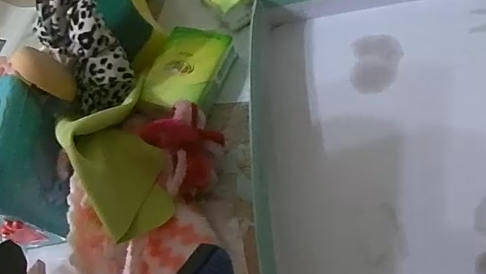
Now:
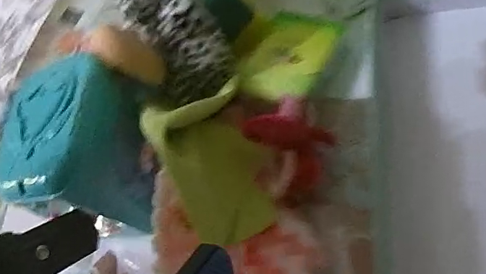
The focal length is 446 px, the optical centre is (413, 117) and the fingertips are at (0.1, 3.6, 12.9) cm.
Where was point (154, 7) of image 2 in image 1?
[64, 30]
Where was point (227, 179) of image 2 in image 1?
[130, 179]
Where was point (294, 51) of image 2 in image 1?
[187, 63]
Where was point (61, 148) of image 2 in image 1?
out of view
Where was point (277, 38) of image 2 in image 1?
[172, 52]
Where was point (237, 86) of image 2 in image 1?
[138, 97]
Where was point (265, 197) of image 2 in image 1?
[165, 194]
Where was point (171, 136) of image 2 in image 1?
[79, 141]
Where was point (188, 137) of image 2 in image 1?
[94, 142]
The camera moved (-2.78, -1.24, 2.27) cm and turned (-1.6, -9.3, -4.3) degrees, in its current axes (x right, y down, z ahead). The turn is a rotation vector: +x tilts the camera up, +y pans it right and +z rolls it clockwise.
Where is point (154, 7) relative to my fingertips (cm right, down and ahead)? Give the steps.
In image 1: (64, 30)
Lens distortion: too large to triangulate
Depth ≈ 19.9 cm
Right of the camera ≈ -13.5 cm
Down from the camera ≈ -5.7 cm
Offset = (right, down, depth) - fingertips = (-13.5, -5.7, 19.9) - (0.1, 3.6, 12.9) = (-13.6, -9.3, 7.0) cm
If I closed now, would that point be between the fingertips? no
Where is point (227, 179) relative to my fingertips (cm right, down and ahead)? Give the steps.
In image 1: (130, 179)
Lens distortion: large, but it has little effect on this depth
Without the rotation = (130, 179) rotated by (1.6, 9.3, 4.3) degrees = (220, 145)
Parallax in y = 145 - 179 = -34 px
Pixels from centre = 145 - 117 = 28 px
Depth = (focal length × move down - pixels from centre × move ahead) / parallax = (446 × (-1.24) - 28 × 2.27) / (-34) = (-553.04 - 63.56) / (-34) = -616.6 / (-34) = 18.1 cm
Right of the camera ≈ -8.1 cm
Down from the camera ≈ 2.7 cm
Offset = (right, down, depth) - fingertips = (-8.1, 2.7, 18.1) - (0.1, 3.6, 12.9) = (-8.2, -0.9, 5.2) cm
If I closed now, would that point be between the fingertips? no
